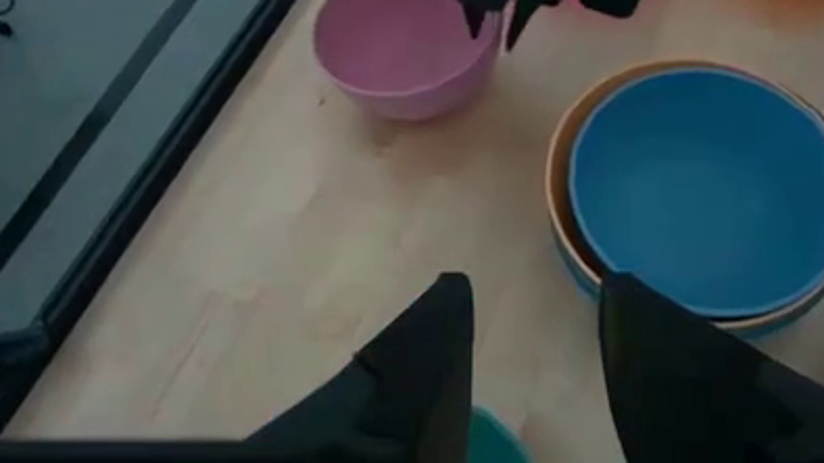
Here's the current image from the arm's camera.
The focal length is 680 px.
**Question:** What's the depth to the small blue bowl located at (710, 165)? [cm] Just the number.
**Answer:** 40.5

**Question:** The orange bowl located at (580, 257) sideways from the fingers: how far? [cm] Just the number. Positive means right.
**Answer:** 4.3

**Question:** how far is the orange bowl located at (580, 257) in front of gripper along the direction its pointing
[cm] Just the number.
**Answer:** 23.4

**Question:** how far left-right is the small blue bowl located at (710, 165) relative to the hand
[cm] Just the number. Positive means right.
**Answer:** 12.7

